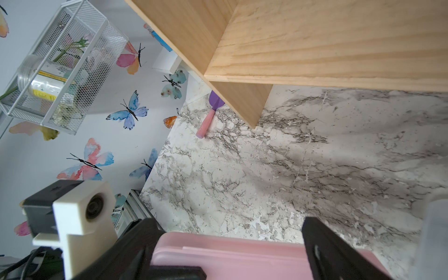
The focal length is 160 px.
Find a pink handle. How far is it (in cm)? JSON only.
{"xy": [206, 124], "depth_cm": 51.4}
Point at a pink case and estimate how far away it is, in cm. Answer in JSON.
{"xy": [235, 259], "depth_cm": 12.2}
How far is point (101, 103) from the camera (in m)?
0.531
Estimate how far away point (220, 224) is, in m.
0.388
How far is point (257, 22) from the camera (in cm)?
23.7
